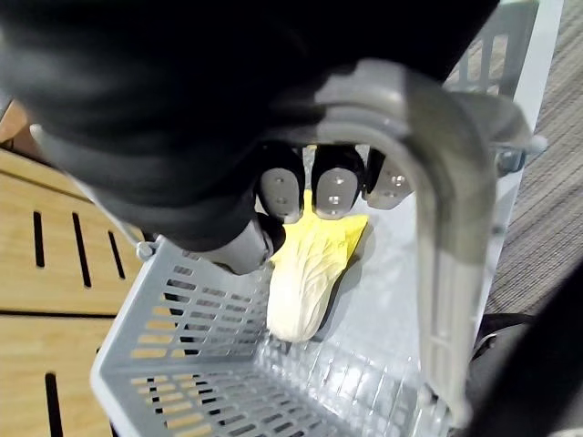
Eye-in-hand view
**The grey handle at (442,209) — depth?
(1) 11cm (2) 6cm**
(2) 6cm

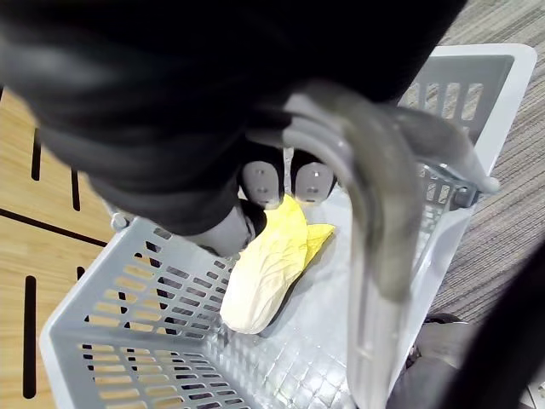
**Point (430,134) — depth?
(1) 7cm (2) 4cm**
(1) 7cm

